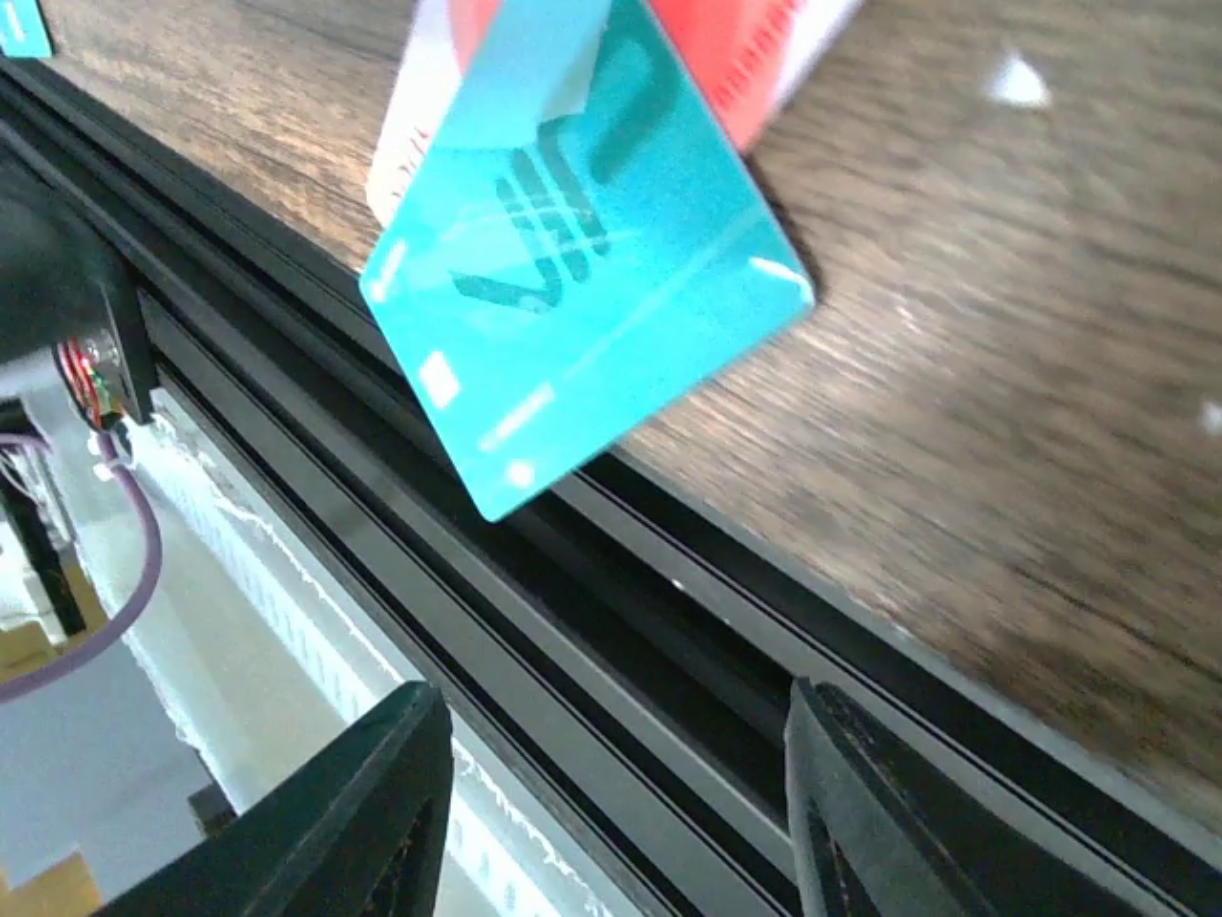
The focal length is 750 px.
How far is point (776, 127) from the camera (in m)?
0.07
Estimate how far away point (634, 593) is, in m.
0.14
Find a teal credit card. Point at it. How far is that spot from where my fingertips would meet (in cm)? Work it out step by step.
Where the fingertips would meet: at (619, 727), depth ≈ 9.5 cm
Teal credit card: at (569, 268), depth ≈ 10.3 cm
Forward = object depth - fingertip depth = 10.3 - 9.5 = 0.8 cm
Right of the fingertips ≈ -0.7 cm
Down from the fingertips ≈ -6.1 cm
Total distance = √(forward² + right² + down²) = √(0.8² + (-0.7)² + (-6.1)²) = 6.2 cm
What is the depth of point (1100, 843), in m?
0.09
